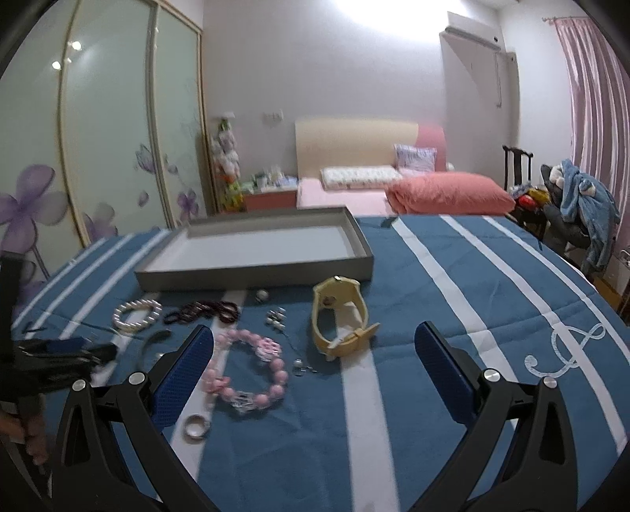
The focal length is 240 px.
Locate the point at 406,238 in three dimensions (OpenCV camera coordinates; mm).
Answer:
(155, -29, 392)

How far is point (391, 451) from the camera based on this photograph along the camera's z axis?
0.114m

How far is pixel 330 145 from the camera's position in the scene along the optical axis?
2037 mm

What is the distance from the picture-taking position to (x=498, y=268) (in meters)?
0.288

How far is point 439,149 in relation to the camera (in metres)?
2.001

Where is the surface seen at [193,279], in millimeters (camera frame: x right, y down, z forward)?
(-151, 30, 276)

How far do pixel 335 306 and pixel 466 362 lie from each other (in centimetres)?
18.4

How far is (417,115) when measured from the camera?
6.358 ft

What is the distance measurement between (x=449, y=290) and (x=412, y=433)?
0.184 meters

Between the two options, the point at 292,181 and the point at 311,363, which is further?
the point at 292,181

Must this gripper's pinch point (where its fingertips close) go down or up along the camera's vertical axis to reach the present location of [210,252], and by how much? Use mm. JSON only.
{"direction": "up", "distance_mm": 42}

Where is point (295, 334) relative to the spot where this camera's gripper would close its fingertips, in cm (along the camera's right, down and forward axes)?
(-1.9, 3.8, 9.2)

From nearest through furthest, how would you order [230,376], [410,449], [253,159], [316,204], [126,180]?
[410,449]
[230,376]
[126,180]
[316,204]
[253,159]

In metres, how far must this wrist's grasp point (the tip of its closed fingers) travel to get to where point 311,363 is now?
0.081

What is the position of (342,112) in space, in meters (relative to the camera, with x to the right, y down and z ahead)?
(0.254, -1.319, 1.947)

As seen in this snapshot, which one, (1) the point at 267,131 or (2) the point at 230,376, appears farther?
(1) the point at 267,131

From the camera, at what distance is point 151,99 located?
1.076 meters

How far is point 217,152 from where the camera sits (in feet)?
6.232

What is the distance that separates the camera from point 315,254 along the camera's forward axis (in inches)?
14.06

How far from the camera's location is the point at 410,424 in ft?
0.428

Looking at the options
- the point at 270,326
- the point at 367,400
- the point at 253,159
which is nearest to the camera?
the point at 367,400

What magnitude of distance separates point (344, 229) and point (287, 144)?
1952mm

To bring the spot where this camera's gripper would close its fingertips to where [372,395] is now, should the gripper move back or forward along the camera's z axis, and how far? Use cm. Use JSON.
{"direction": "forward", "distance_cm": 2.8}

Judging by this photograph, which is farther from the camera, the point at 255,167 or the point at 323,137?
the point at 255,167

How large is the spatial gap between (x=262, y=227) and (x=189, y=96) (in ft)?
6.613

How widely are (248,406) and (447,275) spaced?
27.6 centimetres

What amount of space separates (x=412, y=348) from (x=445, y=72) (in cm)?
277.2
